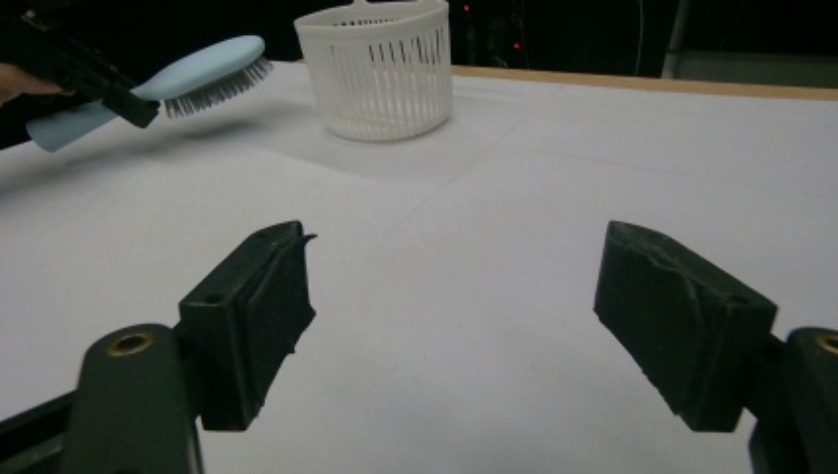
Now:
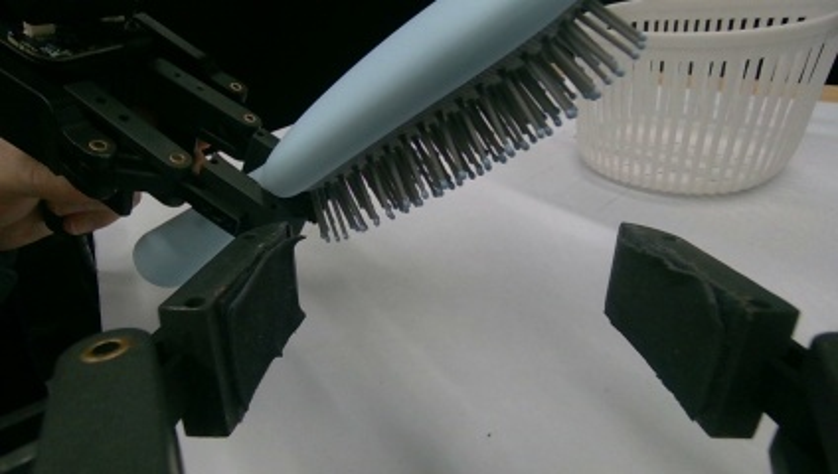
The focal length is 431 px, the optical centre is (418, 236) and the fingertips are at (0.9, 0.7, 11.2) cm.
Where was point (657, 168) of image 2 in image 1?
[376, 127]
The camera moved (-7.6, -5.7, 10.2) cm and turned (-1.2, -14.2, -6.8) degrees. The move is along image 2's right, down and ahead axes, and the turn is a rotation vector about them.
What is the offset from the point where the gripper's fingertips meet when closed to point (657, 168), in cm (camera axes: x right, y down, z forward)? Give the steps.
In image 1: (376, 127)
Lens distortion: small
With the camera's turn undone = (376, 127) rotated by (1.2, 14.2, 6.8) degrees = (497, 118)
Parallax in x = 497 - 657 = -160 px
Pixels from centre = 497 - 418 = 79 px
Depth = (focal length * move right - pixels from centre * move ahead) / parallax = (431 * (-7.6) - 79 * 10.2) / (-160) = (-3275.6 - 805.8) / (-160) = -4081.4 / (-160) = 25.5 cm
Right of the camera = (x - centre x) * depth / focal length = (657 - 418) * 25.5 / 431 = 14.1 cm
Down from the camera = (y - centre y) * depth / focal length = (168 - 236) * 25.5 / 431 = -4.0 cm
Offset = (right, down, depth) - fingertips = (14.1, -4.0, 25.5) - (0.9, 0.7, 11.2) = (13.2, -4.7, 14.3) cm
Would closing now pinch that exact spot? no
